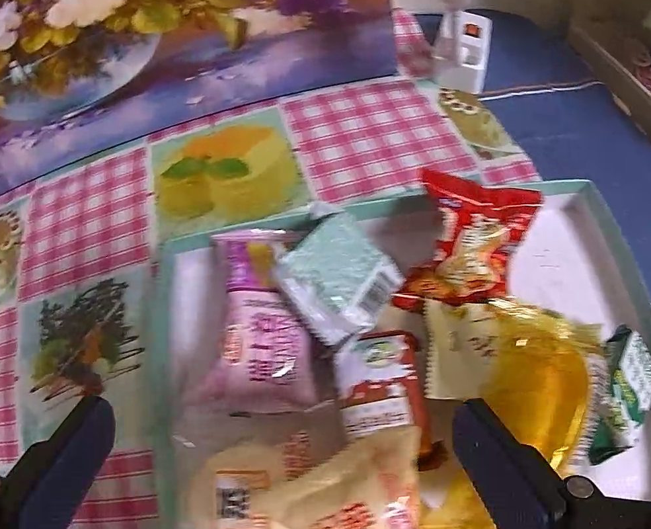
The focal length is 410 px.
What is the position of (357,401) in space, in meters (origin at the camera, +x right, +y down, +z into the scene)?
(0.016, 0.064, 0.182)

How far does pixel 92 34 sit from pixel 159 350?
255 mm

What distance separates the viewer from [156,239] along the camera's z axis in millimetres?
267

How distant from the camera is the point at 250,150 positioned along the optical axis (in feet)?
0.995

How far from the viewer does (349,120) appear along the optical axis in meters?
0.313

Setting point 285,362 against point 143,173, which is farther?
point 143,173

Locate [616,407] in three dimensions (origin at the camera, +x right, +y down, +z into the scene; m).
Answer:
(0.144, 0.066, 0.152)

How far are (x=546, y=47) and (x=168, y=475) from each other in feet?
1.745

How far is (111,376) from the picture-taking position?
0.219 metres

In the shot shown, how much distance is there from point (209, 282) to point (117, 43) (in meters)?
0.212

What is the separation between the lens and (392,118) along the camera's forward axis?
31.3 centimetres

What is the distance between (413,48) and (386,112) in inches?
4.41

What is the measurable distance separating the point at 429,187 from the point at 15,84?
13.31 inches

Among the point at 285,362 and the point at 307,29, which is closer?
the point at 285,362

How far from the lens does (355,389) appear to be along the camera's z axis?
0.185 meters

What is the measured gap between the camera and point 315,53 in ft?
1.024

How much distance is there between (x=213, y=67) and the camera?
11.72 inches

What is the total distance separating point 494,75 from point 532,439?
339 mm

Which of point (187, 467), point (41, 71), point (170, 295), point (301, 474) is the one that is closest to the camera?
point (301, 474)

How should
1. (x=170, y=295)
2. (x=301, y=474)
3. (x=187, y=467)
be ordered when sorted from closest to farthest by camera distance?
(x=301, y=474) → (x=187, y=467) → (x=170, y=295)

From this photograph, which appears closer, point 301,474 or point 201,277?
point 301,474

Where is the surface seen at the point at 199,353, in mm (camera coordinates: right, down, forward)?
(-71, 51, 220)

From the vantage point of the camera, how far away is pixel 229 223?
10.60 inches
